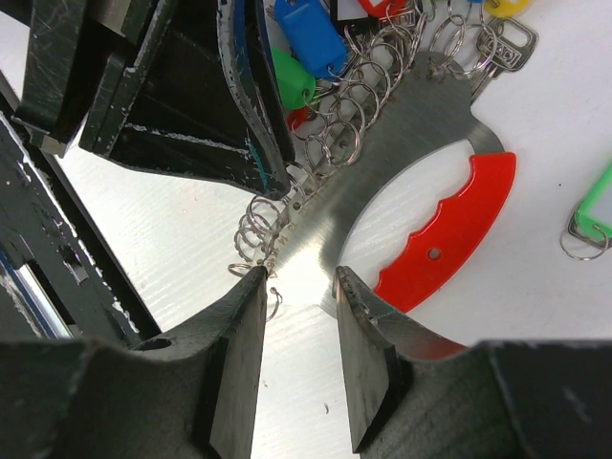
In this photo, would you say the green tag @ <296, 83> is down or up from the red grip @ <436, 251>?
up
To bring the red grip to the green tag @ <296, 83>, should the robot move it toward the left or the right side of the image?
left
So if the blue tag @ <319, 48> were to go to where the red grip @ <436, 251> is, what's that move in the camera's left/right, up/down and forward/back? (in millimetres)
right by 59 millimetres, down by 96 millimetres, forward by 11 millimetres
